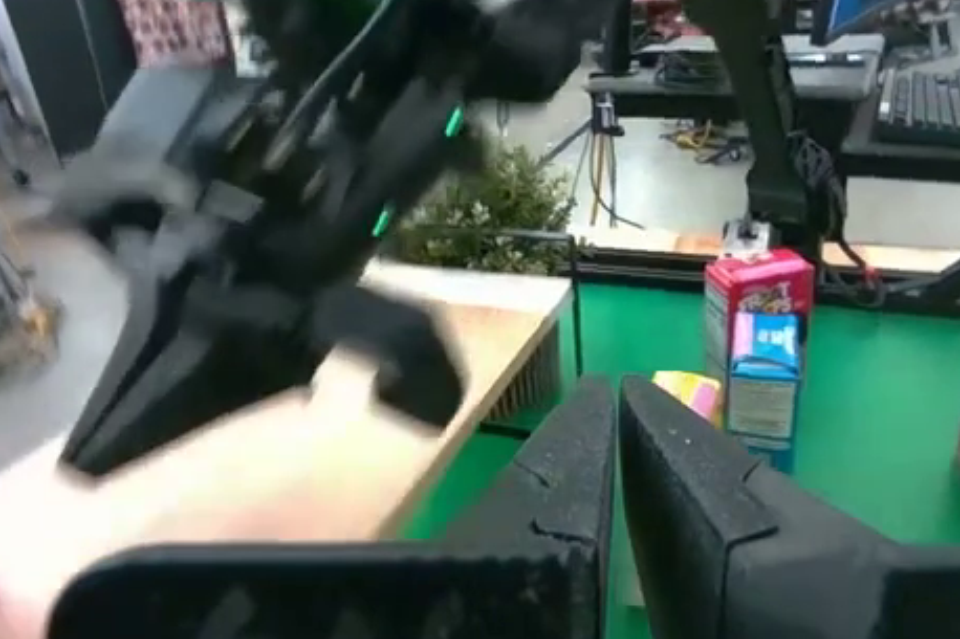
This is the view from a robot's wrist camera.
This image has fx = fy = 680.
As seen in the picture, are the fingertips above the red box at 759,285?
no
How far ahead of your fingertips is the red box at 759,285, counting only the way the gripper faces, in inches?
15.3in
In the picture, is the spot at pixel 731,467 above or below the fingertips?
below
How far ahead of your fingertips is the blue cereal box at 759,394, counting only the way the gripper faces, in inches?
10.4in
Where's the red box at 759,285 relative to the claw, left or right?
right
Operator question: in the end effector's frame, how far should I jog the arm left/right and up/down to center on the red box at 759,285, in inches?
right by 5.7in and down by 4.8in
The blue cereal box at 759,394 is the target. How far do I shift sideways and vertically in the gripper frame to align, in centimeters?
right by 11.3cm and down by 14.5cm
